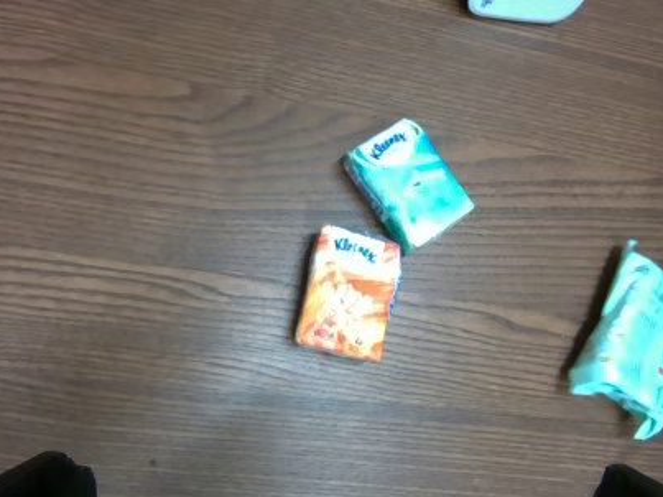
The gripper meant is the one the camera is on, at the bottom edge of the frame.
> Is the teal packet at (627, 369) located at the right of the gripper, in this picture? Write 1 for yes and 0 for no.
1
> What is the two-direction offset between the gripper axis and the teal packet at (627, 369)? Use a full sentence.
Aligning the claw with the teal packet at (627, 369) in the gripper frame takes 187 millimetres to the right and 121 millimetres down.
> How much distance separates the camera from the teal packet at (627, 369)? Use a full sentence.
Relative to the camera, the teal packet at (627, 369) sits at a depth of 345 millimetres.
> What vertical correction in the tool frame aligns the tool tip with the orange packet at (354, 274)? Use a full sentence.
The TCP, moving up or down in the gripper frame to center on the orange packet at (354, 274), needs to go 55 millimetres down.
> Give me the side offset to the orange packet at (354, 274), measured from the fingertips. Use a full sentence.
Measured left/right from the fingertips, the orange packet at (354, 274) sits 9 millimetres to the right.
